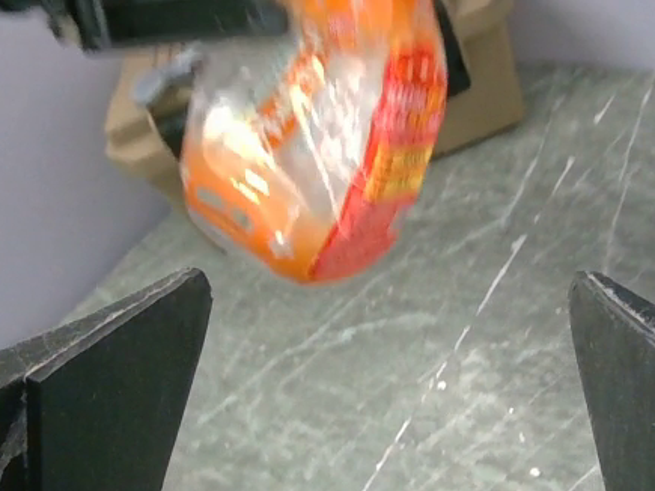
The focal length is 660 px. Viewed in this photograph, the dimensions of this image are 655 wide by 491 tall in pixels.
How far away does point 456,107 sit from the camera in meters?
0.70

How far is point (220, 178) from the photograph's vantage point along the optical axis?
302 millimetres

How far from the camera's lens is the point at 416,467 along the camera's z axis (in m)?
0.53

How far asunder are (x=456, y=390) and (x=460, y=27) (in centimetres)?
34.2

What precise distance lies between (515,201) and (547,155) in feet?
0.23

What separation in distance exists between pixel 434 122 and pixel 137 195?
2.332ft

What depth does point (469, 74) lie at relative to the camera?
0.66m

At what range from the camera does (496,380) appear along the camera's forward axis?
54.6cm

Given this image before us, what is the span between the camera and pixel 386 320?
642 millimetres

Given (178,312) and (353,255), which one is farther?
(353,255)

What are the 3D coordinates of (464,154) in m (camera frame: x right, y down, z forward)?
(0.162, -0.108, 0.754)

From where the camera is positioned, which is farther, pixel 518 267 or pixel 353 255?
pixel 518 267

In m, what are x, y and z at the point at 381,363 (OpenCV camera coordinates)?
(0.052, 0.109, 0.612)

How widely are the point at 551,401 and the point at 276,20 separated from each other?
0.37 metres

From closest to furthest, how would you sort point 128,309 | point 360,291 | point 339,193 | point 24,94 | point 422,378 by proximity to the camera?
point 128,309
point 339,193
point 422,378
point 360,291
point 24,94

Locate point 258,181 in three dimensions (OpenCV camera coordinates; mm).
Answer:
(-29, -28, 291)

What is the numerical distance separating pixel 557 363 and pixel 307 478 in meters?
0.23

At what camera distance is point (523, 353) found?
551 mm

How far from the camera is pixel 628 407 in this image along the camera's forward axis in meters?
0.11

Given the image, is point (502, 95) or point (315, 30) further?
point (502, 95)

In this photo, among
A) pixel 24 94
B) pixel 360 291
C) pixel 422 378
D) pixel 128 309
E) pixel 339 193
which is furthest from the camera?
pixel 24 94

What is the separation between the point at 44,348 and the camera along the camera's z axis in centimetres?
10.3

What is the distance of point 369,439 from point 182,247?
41.0 cm
